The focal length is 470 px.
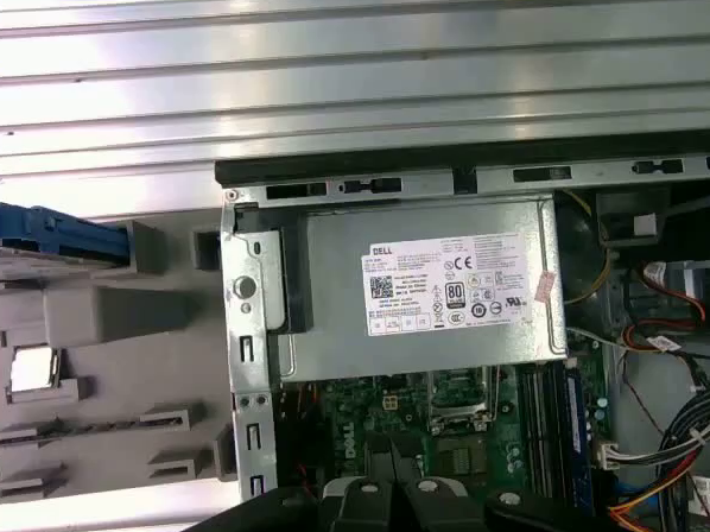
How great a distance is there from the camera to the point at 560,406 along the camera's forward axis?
34.7cm

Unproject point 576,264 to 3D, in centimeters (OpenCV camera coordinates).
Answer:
(17.6, -0.1, 37.0)

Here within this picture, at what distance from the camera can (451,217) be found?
0.22m

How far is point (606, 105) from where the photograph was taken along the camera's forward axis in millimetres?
393

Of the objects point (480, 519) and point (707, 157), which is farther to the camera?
point (707, 157)

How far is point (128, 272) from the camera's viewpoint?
0.33 m

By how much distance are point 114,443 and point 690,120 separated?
0.54 metres

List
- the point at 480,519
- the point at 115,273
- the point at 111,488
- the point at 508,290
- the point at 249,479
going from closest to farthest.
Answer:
the point at 480,519
the point at 249,479
the point at 508,290
the point at 115,273
the point at 111,488

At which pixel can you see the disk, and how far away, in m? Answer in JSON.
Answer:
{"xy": [55, 238], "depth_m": 0.253}

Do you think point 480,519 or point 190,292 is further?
point 190,292

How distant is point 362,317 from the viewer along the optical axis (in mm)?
219

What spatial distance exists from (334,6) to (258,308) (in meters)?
0.30

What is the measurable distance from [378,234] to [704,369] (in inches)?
11.04

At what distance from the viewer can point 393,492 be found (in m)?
0.12

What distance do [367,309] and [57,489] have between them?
31.4 centimetres

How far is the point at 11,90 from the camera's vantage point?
1.269 feet

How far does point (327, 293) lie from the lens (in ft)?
0.72

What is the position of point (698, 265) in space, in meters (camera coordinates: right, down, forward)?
(0.209, 0.000, 0.281)
